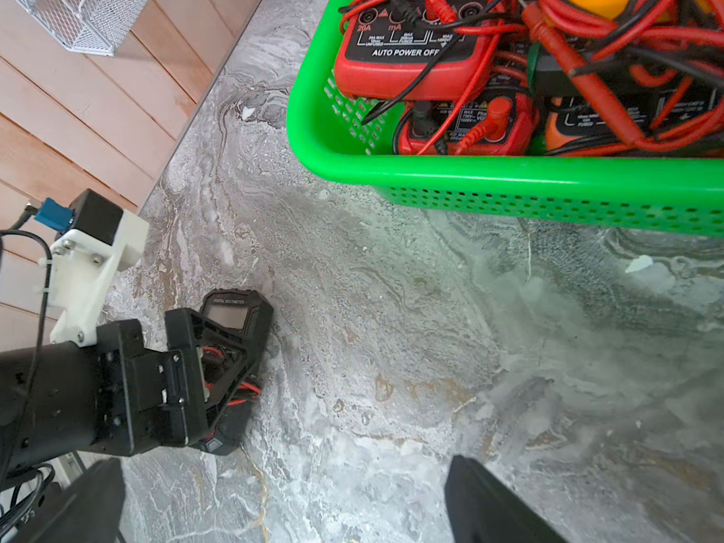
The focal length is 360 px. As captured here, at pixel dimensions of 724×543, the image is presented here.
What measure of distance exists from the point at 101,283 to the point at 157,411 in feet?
0.24

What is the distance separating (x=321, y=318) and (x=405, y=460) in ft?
0.36

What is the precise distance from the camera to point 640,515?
0.20 m

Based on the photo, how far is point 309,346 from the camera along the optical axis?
0.29 metres

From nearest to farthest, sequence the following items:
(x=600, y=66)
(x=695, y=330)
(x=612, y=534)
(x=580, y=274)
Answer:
(x=600, y=66)
(x=612, y=534)
(x=695, y=330)
(x=580, y=274)

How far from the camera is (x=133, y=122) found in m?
0.47

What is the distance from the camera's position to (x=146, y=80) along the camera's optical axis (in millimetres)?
474

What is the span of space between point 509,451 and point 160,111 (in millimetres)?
576

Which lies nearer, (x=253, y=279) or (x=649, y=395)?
(x=649, y=395)

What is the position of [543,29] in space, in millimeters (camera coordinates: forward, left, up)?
(172, -73, 95)

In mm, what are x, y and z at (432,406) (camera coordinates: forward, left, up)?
(242, -41, -80)

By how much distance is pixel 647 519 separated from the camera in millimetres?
196

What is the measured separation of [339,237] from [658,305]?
20.0 centimetres

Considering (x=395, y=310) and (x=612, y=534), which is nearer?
(x=612, y=534)

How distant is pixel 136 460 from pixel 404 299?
0.28m

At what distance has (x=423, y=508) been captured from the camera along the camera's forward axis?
222 mm

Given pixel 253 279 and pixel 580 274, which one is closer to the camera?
pixel 580 274

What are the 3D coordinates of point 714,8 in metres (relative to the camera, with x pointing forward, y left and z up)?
(0.147, -0.112, 0.080)

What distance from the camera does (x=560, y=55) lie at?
0.17 meters

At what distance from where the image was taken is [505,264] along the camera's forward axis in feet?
0.85

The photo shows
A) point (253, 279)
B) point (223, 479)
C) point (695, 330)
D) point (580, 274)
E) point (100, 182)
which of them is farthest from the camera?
point (100, 182)

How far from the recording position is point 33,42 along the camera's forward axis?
0.36 m

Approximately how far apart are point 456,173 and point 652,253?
5.11 inches
